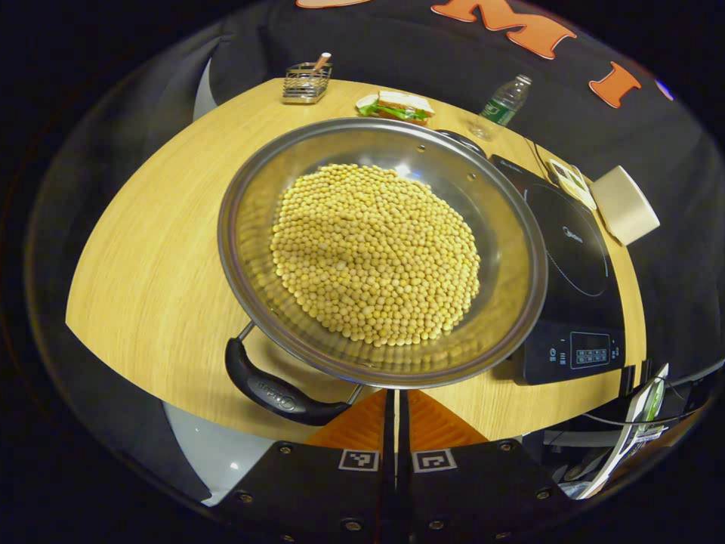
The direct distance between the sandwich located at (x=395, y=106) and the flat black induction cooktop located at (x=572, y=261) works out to 38.4 cm.
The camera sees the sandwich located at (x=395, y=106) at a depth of 32.2 cm.
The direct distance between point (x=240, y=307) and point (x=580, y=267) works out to 36.0 cm.
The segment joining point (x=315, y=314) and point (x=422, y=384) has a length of 9.0 cm.
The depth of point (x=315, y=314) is 16.4 cm.
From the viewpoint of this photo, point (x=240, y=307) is 18.3 cm away.
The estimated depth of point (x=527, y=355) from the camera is 14.8 cm.
